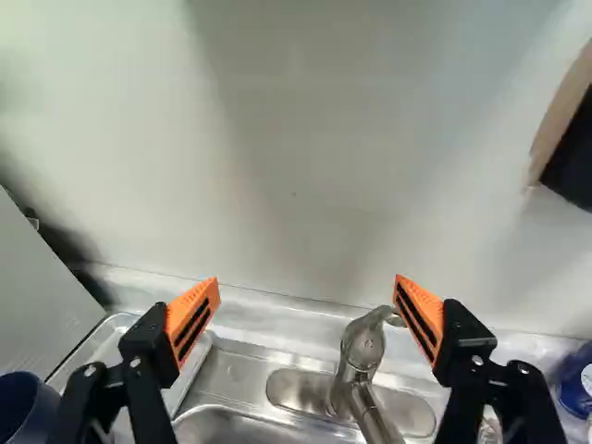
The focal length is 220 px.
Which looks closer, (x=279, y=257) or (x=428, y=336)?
(x=428, y=336)

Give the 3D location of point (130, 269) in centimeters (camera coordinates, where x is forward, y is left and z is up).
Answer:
(44.7, 35.3, -7.8)

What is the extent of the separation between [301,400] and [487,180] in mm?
392

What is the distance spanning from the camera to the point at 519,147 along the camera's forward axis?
201mm

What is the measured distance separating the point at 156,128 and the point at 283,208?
0.176 m

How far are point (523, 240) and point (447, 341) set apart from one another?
0.768ft

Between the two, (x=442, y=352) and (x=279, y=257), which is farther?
(x=279, y=257)

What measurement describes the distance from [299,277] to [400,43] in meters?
0.309

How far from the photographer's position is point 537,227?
24.1 centimetres

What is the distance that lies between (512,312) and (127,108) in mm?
581

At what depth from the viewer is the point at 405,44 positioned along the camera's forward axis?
0.174 metres

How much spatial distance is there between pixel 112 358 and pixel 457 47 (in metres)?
0.651

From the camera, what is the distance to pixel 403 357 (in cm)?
38.3

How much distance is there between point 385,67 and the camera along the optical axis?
186 millimetres

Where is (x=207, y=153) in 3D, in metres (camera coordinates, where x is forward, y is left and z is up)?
(0.265, 0.116, 0.094)

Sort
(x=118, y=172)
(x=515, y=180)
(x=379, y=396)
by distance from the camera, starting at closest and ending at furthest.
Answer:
(x=515, y=180)
(x=118, y=172)
(x=379, y=396)

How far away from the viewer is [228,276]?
401 millimetres

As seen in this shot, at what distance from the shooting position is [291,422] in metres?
0.332

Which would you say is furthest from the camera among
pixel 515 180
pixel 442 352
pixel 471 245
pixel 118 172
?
pixel 118 172

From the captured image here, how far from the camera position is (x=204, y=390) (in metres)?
0.363

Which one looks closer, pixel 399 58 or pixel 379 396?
pixel 399 58

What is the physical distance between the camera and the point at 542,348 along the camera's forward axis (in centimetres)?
32.6

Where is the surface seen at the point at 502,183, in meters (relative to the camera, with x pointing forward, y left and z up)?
(0.222, -0.202, 0.048)
